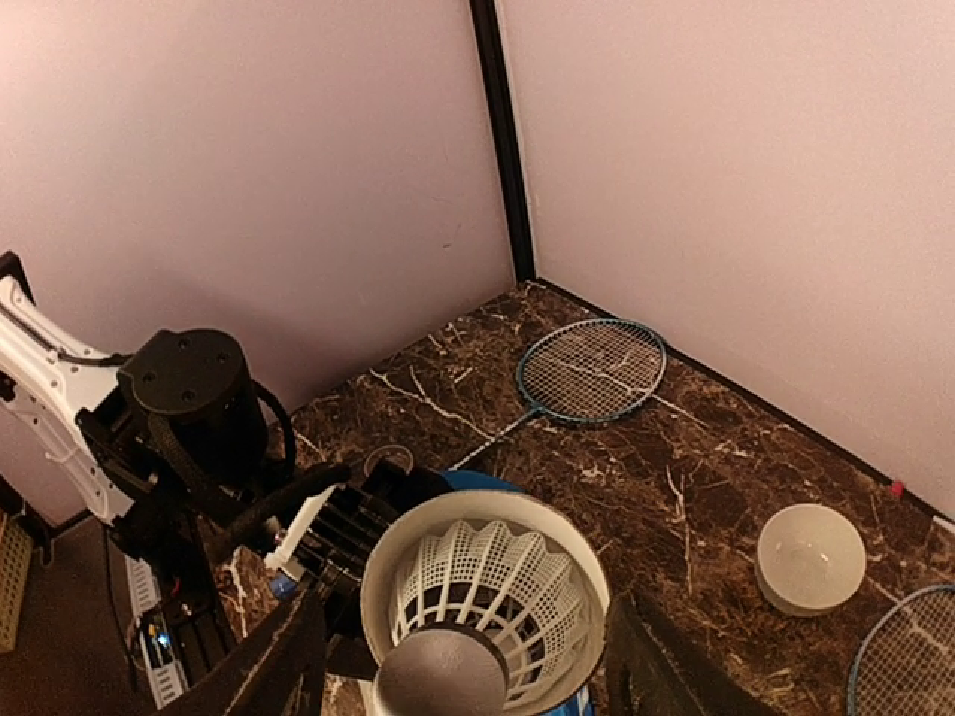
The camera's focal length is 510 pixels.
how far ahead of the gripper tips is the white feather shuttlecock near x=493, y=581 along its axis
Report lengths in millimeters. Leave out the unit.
28
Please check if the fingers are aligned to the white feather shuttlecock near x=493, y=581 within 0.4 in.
No.
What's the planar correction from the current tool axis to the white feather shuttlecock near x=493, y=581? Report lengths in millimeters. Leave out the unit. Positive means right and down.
[7, 21]
